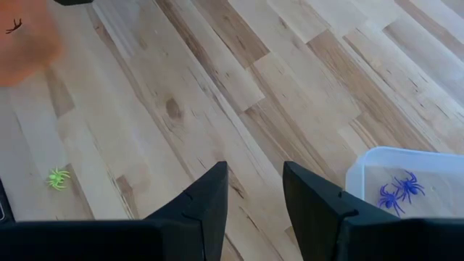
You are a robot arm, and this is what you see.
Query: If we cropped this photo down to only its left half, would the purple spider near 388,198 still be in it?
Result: No
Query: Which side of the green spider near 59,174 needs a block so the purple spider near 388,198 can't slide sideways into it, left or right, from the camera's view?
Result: Right
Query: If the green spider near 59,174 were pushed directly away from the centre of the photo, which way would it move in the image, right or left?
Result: Left
